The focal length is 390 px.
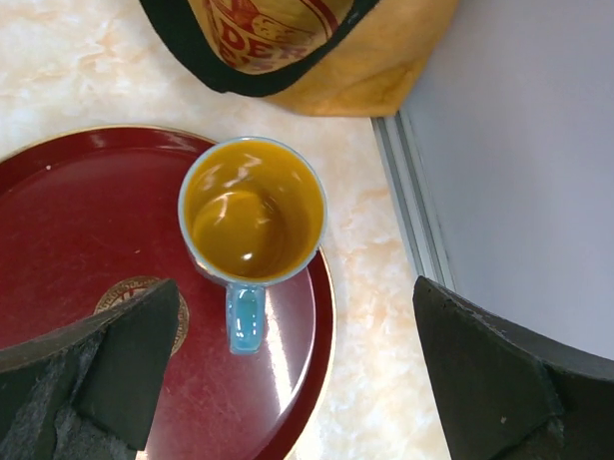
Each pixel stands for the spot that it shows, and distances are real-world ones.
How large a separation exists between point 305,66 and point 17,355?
221mm

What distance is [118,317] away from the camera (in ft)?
0.328

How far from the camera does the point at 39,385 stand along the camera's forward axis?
0.225 ft

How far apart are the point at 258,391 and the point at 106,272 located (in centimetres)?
15.2

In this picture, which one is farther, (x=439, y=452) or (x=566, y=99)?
(x=439, y=452)

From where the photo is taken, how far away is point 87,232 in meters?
0.301

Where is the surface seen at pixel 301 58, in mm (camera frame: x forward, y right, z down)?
(255, -4, -112)

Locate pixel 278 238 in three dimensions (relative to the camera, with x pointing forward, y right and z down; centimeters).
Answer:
(32.9, -2.4, 0.8)

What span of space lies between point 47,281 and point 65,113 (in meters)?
0.135

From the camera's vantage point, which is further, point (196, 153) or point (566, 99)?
point (196, 153)

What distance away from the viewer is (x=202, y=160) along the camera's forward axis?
213 millimetres

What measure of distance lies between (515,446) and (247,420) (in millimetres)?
271

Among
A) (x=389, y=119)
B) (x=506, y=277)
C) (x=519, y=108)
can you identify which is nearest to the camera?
(x=519, y=108)

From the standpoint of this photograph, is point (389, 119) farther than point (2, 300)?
Yes

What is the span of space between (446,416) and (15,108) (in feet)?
1.192

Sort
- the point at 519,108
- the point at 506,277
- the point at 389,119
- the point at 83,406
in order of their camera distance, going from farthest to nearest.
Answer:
the point at 389,119 → the point at 506,277 → the point at 519,108 → the point at 83,406

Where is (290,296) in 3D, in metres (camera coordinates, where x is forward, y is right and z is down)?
(0.333, -0.014, 0.057)

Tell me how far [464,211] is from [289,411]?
244 millimetres

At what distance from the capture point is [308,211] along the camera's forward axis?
24.6cm

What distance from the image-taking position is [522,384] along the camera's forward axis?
7.6cm

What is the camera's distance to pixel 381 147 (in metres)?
0.393

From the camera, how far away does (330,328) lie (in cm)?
32.0

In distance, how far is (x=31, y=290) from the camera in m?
0.285
